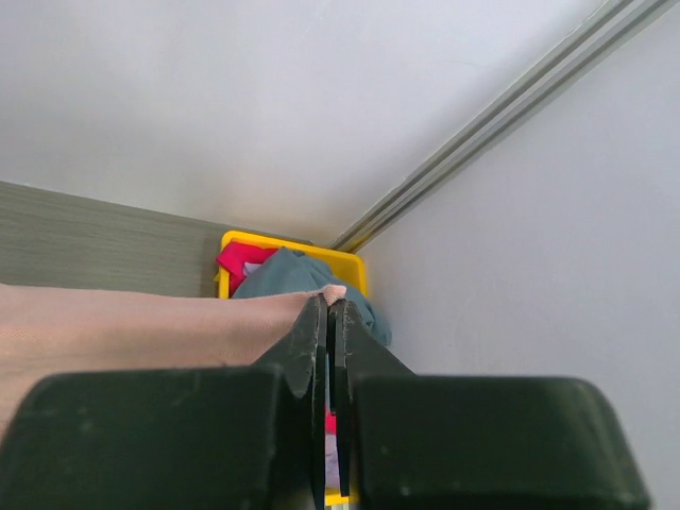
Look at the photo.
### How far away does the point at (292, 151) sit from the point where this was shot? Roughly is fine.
21 inches.

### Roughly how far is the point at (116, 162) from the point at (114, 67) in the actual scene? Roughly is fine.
6 inches.

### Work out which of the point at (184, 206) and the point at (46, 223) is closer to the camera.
The point at (46, 223).

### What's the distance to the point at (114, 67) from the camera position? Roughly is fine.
16 inches.

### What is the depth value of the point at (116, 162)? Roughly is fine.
21 inches.

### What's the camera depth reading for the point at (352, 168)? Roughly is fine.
23 inches.

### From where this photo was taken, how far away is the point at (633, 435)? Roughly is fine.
13 inches.

